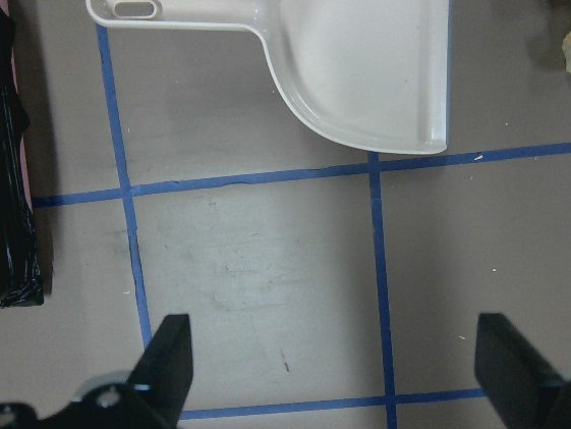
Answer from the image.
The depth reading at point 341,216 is 0.45 meters.
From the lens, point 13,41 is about 0.44 meters away.
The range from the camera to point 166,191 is 0.46 meters.
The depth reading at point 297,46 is 0.43 meters.
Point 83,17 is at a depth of 0.44 meters.
